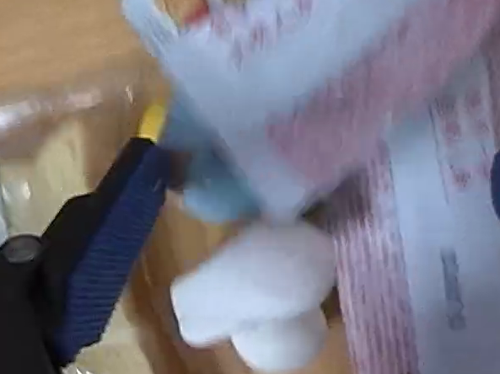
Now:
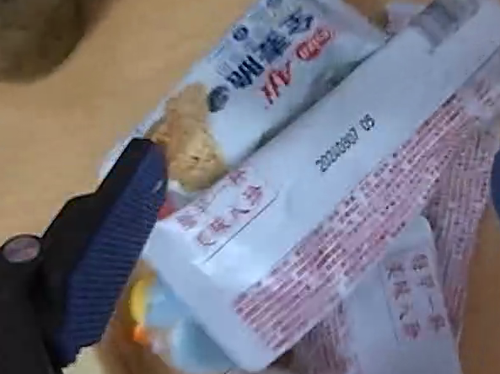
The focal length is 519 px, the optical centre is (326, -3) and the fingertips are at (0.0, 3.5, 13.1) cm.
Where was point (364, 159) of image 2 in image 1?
out of view
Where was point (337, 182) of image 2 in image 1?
[393, 2]
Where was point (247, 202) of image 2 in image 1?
[294, 10]
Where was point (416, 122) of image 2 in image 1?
out of view
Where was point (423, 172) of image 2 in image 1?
[485, 4]
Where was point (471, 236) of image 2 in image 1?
out of view
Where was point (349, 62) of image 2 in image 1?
out of view
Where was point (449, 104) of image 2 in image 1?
out of view
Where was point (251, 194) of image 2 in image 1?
[299, 2]
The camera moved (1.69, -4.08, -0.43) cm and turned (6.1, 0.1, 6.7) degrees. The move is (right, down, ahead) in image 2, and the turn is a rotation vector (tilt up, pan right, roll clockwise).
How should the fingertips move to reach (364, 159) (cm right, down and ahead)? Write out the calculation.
Same point in image 1: out of view, so can't triangulate
Depth by eye: about 14.4 cm
Right of the camera: about 1.1 cm
Down from the camera: about 4.7 cm
From the fingertips = (right, down, depth) - fingertips = (1.1, 4.7, 14.4) - (0.0, 3.5, 13.1) = (1.1, 1.2, 1.3) cm
Between the fingers? maybe
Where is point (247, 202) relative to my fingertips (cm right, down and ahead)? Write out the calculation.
Same point in image 1: (294, 10)
Lens distortion: too large to triangulate
Depth by eye: about 13.6 cm
Right of the camera: about -2.2 cm
Down from the camera: about 5.8 cm
From the fingertips = (right, down, depth) - fingertips = (-2.2, 5.8, 13.6) - (0.0, 3.5, 13.1) = (-2.2, 2.3, 0.5) cm
Between the fingers? no
